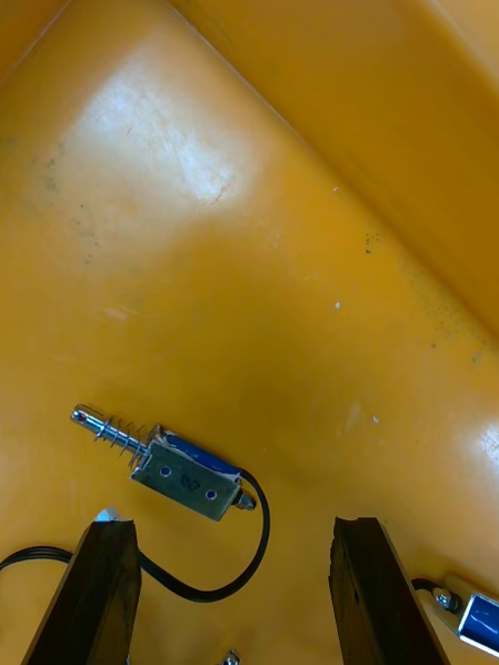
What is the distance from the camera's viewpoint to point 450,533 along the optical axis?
15.6cm

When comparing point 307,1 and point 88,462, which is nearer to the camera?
point 307,1

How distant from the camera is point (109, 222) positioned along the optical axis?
12.8 cm

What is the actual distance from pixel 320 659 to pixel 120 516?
3.57 inches

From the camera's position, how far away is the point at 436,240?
0.123 metres

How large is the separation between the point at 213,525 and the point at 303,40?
0.140 m

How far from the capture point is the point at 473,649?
16.3cm

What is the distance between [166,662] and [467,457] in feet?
0.417

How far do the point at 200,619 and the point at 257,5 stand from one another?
0.182 meters

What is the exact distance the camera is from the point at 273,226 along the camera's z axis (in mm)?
133

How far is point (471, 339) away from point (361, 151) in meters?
0.074

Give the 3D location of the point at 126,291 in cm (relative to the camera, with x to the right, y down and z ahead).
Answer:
(-3.7, -1.2, 13.2)

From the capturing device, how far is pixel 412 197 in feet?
0.373

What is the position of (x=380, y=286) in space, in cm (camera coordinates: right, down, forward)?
(4.2, -1.5, 14.0)

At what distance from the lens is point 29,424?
13.4cm

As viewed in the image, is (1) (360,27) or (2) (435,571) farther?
(2) (435,571)

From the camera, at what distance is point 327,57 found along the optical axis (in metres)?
0.093

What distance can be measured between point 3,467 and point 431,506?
0.143 m

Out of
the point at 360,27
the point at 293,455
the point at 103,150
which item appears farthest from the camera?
the point at 293,455

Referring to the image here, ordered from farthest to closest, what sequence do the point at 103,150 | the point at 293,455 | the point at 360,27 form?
the point at 293,455, the point at 103,150, the point at 360,27

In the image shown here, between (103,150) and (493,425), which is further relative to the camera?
(493,425)

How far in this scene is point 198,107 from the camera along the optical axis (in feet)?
0.413

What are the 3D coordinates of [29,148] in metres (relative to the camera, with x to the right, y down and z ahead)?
(-0.063, -0.053, 0.122)
